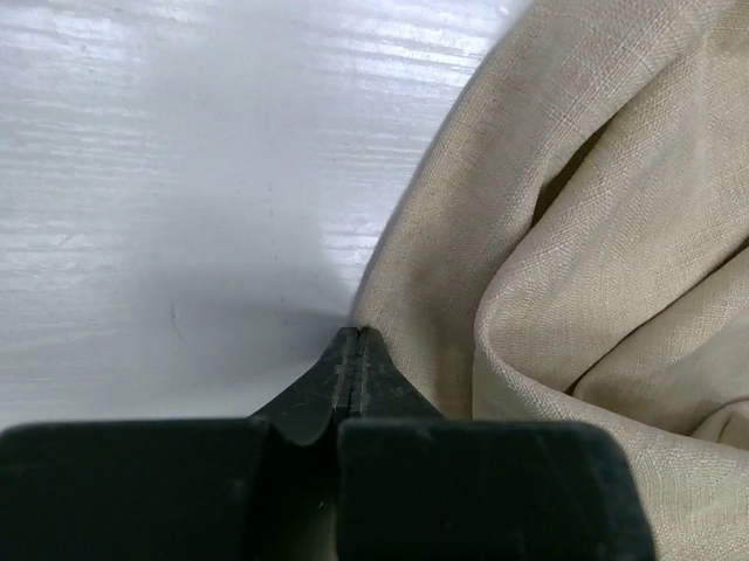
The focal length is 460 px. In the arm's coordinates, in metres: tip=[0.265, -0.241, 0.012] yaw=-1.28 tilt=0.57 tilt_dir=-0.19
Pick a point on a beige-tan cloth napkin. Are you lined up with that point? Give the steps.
Beige-tan cloth napkin: pixel (559, 274)
Spot straight below the gripper: (358, 333)
Error right in the image ≈ 0.055 m
Error up in the image ≈ 0.023 m
Image right, in the arm's axes = (cos(yaw), sin(yaw)) = (cos(-1.28), sin(-1.28)) = (0.287, -0.958)
Image up, in the arm's axes = (-sin(yaw), cos(yaw)) = (0.958, 0.287)
Move = error right * image right + error up * image up = 0.055 * (0.287, -0.958) + 0.023 * (0.958, 0.287) = (0.038, -0.046) m
Goal = tip + move = (0.265, -0.241) + (0.038, -0.046) = (0.303, -0.287) m
Distance to move = sqrt(0.038^2 + (-0.046)^2) = 0.060 m
Lined up (within 0.02 m)? 0.060 >= 0.02, so no
